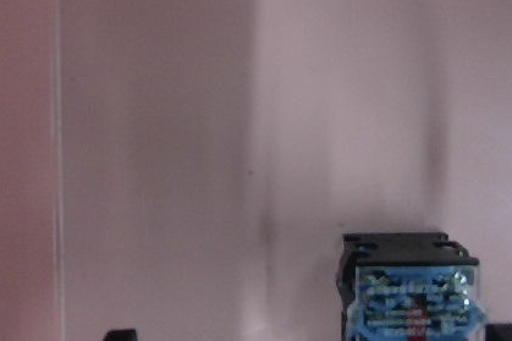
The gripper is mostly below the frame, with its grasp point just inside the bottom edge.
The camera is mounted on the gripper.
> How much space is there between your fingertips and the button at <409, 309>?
Distance is 3.2 centimetres.
